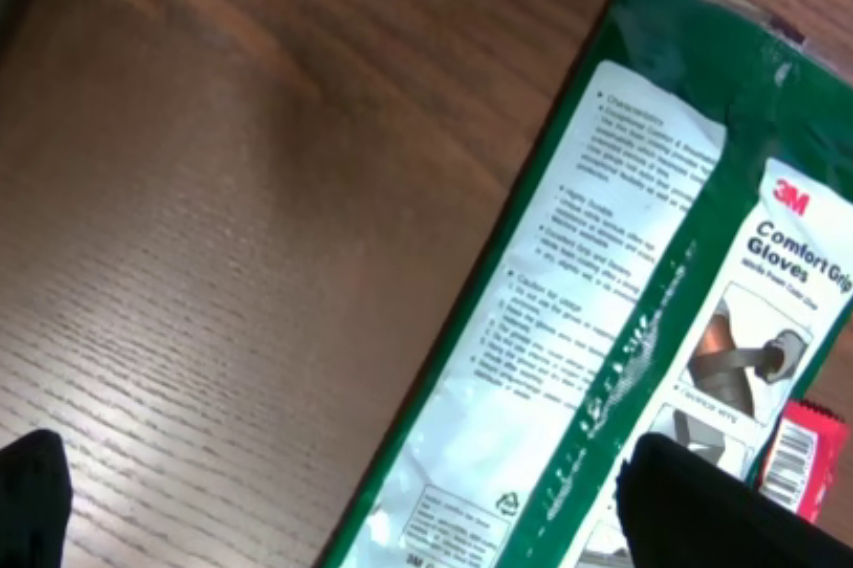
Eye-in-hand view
### How much left-right adjustment before the fingers are lined up with the red snack packet in inches?
Estimate: 6.9 in right.

### Along the approach vector, what's the offset from the TCP to the red snack packet in inches?
That'd be 4.8 in.

